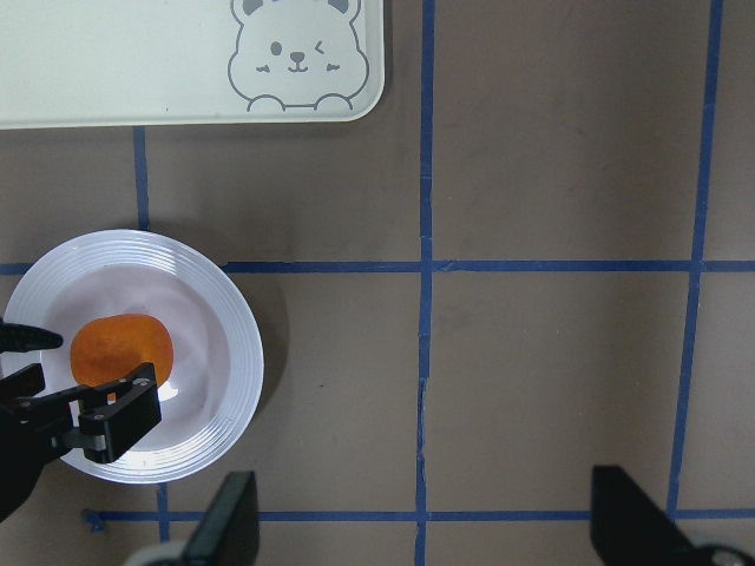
Next target the round plate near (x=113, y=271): what gripper-frame move gets the fingertips there? Reply in plain English. The fingertips need to go 23.8 cm to the left, 4.0 cm up and 30.6 cm forward.
How far apart sideways are the gripper tips and the orange, and in what direction? Reply in plain English. About 22.9 cm to the left, I think.
After a 45 cm push forward along its pointing axis, is the end effector still shy of the orange? True or false? false
